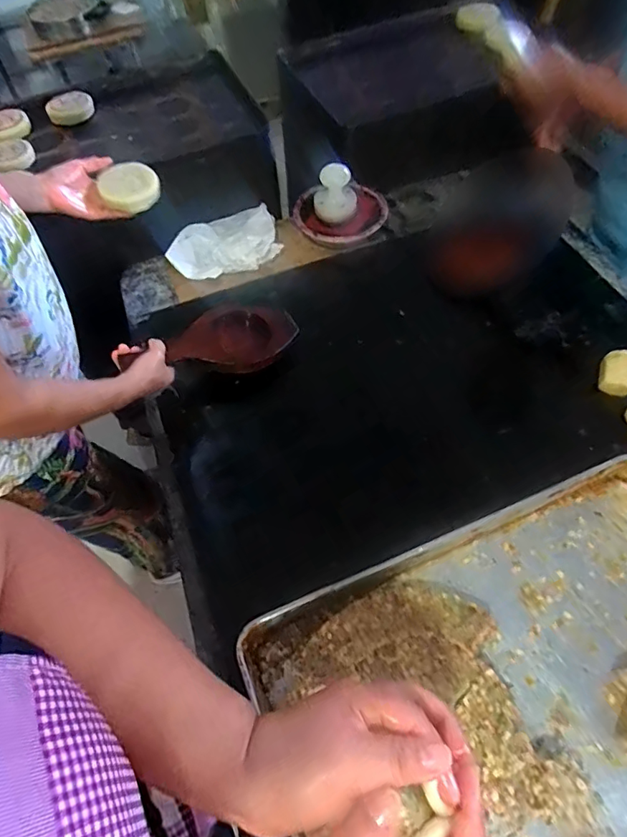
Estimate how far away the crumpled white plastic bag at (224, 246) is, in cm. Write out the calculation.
Edges: (167, 261), (276, 229)
Real size ≈ 23.2 cm
Apparent size = √((276 − 167)² + (261 − 229)²) = 114 px
Focal length ≈ 490 px
Distance = focal length × real size / apparent size = 490 × 23.2 / 114 = 99.7 cm
